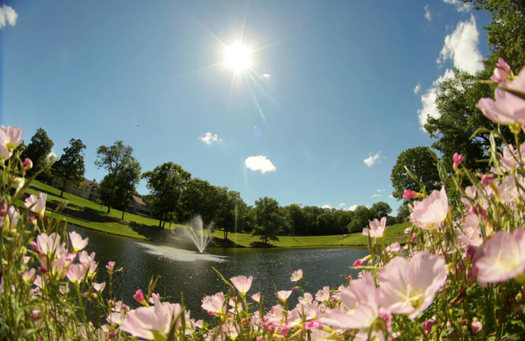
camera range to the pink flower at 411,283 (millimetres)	215
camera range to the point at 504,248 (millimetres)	211
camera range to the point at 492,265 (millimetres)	212
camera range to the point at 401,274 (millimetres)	216
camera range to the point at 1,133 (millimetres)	232
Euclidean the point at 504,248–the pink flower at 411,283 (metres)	0.068
